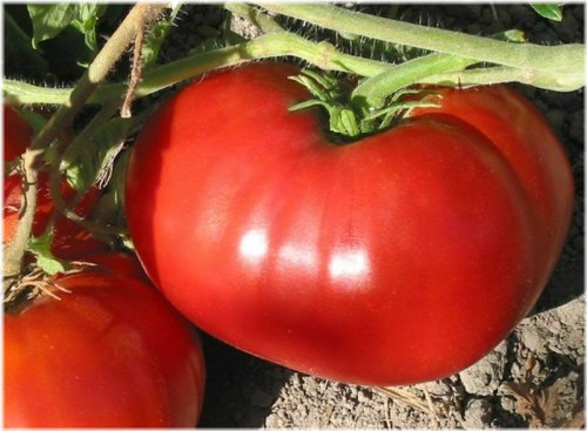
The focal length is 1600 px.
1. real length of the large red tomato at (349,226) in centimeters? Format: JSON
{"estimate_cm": 11.5}
